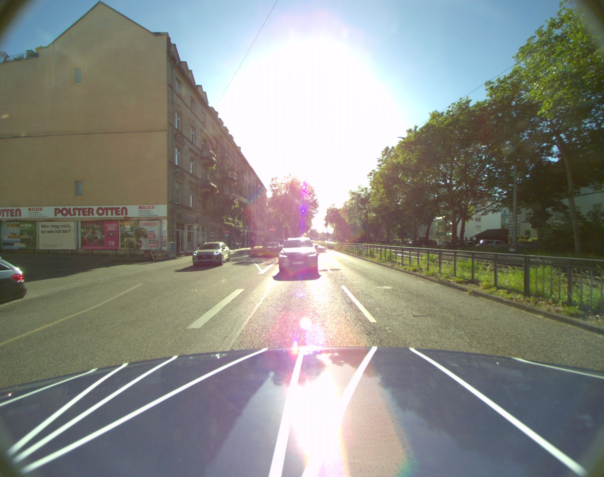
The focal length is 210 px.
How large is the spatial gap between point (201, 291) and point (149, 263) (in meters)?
11.0

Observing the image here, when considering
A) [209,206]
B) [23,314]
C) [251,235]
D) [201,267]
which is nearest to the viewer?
[23,314]

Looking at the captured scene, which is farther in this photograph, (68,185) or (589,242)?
(68,185)

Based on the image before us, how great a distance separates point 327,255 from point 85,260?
65.7ft

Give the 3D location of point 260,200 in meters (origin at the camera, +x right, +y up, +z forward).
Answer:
(-11.52, 10.76, 56.85)

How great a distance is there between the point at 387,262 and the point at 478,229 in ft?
203

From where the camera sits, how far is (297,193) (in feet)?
179

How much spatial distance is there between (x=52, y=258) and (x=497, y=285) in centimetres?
2791

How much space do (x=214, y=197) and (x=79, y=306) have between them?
929 inches

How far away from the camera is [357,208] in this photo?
224 ft

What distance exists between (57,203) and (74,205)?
179 cm

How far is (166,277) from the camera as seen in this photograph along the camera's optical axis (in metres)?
10.4

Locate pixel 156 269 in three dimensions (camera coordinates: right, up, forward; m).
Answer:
(-9.00, -1.79, 13.06)

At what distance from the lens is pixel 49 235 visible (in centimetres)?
1914

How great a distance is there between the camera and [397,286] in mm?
7186

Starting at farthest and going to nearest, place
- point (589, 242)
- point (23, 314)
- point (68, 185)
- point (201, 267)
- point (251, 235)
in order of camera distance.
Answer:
point (251, 235)
point (68, 185)
point (589, 242)
point (201, 267)
point (23, 314)

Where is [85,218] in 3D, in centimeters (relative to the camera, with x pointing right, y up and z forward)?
(-1938, 197, 1891)

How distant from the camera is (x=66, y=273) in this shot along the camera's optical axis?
11.0m

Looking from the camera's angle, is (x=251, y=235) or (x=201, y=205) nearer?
(x=201, y=205)

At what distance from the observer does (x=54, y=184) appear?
1918 cm

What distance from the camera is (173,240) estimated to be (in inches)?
744

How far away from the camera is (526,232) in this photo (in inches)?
1558
